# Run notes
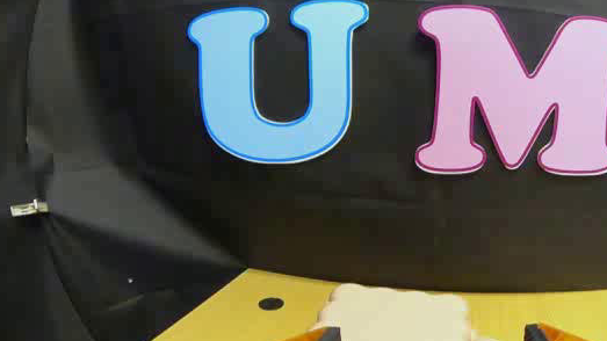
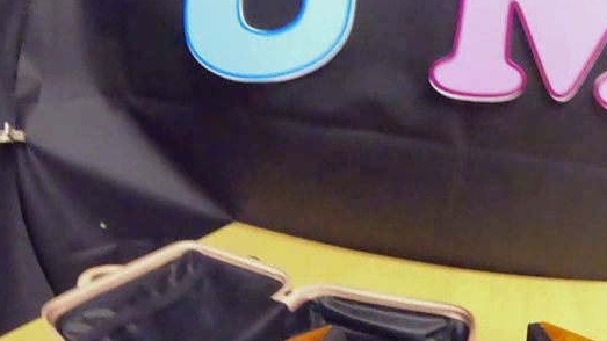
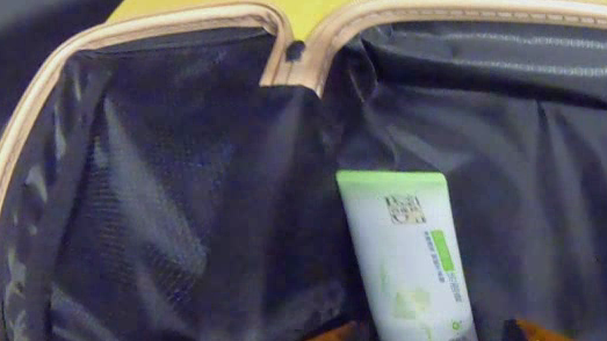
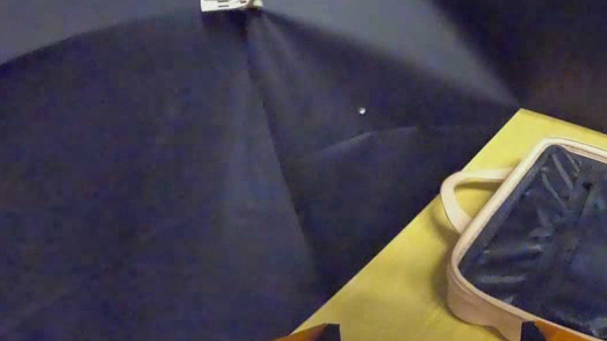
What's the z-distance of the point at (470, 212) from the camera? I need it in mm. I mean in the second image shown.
476
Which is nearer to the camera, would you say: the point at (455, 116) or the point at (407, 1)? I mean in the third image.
point at (407, 1)
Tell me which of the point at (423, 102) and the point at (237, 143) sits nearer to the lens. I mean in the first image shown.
point at (423, 102)
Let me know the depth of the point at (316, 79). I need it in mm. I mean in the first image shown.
610
